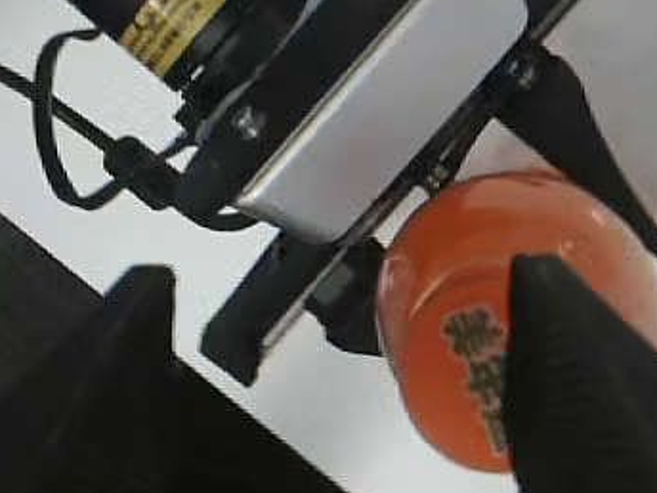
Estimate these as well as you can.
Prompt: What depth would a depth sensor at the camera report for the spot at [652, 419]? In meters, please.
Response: approx. 0.083m

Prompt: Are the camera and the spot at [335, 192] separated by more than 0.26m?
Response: no

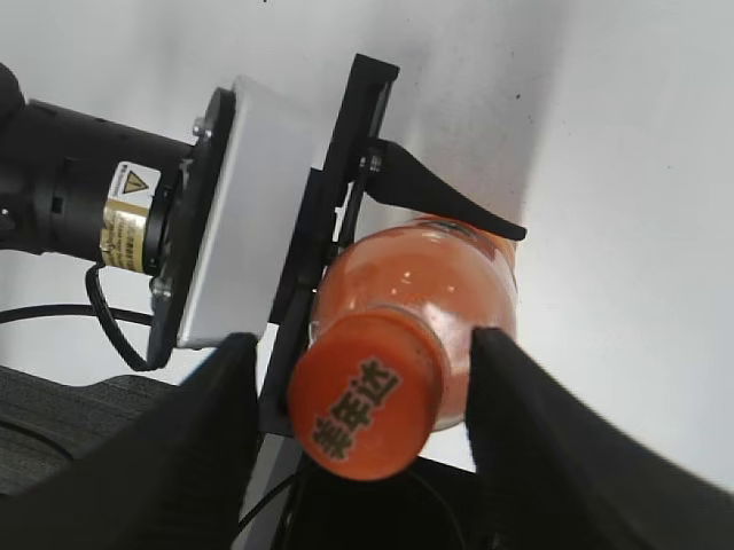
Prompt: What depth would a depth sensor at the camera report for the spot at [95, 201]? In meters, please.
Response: approx. 0.202m

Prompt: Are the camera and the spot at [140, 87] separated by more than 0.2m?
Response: yes

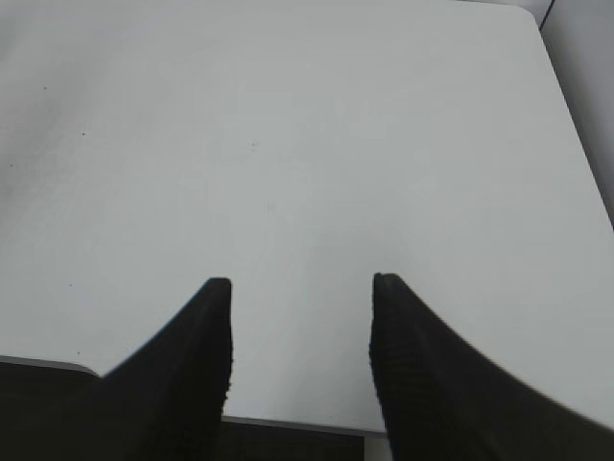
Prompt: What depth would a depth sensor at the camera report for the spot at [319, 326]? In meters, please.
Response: approx. 0.360m

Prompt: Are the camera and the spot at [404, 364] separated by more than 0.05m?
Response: yes

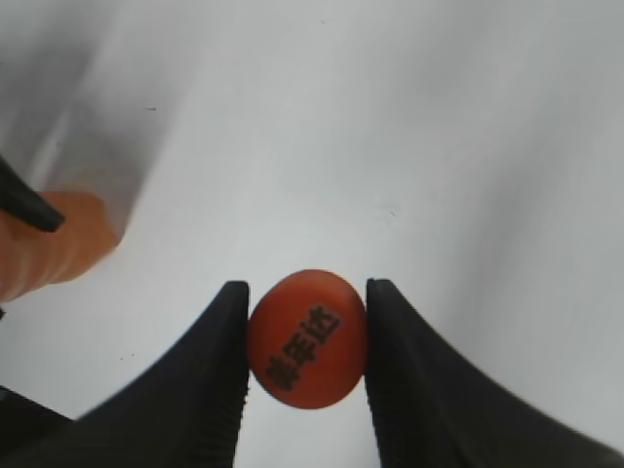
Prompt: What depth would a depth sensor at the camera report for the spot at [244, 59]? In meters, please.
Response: approx. 0.332m

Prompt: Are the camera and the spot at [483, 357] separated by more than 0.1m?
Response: yes

